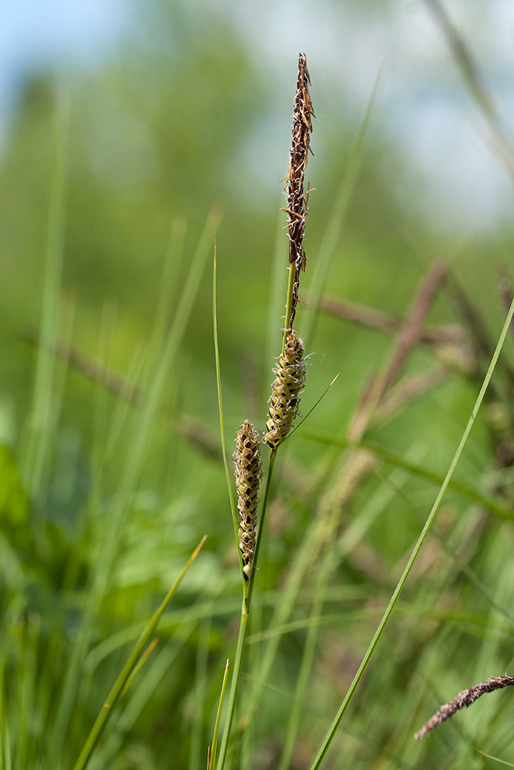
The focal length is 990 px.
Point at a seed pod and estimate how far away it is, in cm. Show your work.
Pixel: (247, 490)
Edge pixels: (247, 421), (247, 580)
Apparent span = 580 - 421 = 159 px
Actual span ≈ 2.5 cm
Depth = focal length * actual span / apparent span = 990 * 2.5 / 159 = 15.6 cm
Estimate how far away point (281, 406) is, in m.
0.157
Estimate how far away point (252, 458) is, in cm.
15.6
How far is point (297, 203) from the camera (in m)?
0.147
